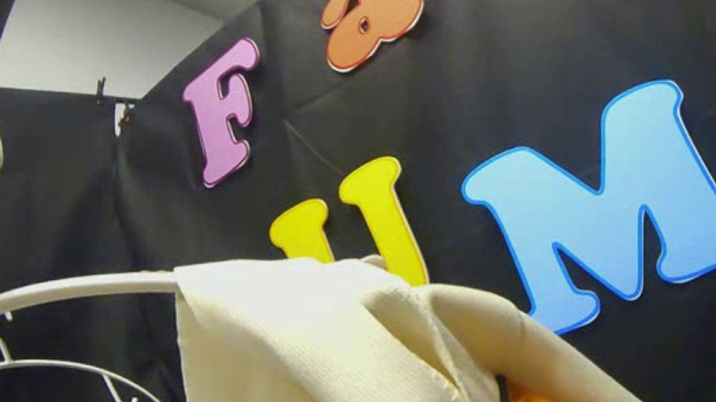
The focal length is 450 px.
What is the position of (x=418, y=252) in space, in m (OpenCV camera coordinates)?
(0.088, 0.087, 0.643)

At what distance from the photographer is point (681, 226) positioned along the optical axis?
0.442m

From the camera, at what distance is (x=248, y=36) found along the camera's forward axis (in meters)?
0.934

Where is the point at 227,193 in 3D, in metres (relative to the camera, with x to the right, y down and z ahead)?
(-0.276, -0.016, 0.892)

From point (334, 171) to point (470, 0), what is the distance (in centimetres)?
40.1

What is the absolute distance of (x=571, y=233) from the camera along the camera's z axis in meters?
0.520

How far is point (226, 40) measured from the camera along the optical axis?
3.210ft

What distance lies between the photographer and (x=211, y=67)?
0.989 meters

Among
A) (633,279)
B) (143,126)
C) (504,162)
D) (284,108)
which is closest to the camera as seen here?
(633,279)

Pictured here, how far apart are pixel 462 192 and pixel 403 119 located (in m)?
0.169

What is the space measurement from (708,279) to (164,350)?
3.498 feet

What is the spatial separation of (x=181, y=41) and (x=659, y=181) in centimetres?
252.0

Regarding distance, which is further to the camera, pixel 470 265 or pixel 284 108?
pixel 284 108

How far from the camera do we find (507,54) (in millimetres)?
598

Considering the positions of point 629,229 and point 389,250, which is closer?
point 629,229

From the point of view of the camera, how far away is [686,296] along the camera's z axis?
434mm

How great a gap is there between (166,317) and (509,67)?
0.908 metres

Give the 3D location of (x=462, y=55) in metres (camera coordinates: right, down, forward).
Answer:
(0.153, -0.261, 0.639)

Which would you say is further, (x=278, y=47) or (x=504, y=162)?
(x=278, y=47)

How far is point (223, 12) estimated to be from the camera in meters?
2.238

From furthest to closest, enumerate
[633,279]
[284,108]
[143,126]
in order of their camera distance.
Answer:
[143,126]
[284,108]
[633,279]

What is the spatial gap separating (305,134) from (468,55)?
333 mm

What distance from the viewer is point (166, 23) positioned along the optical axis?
7.093 ft
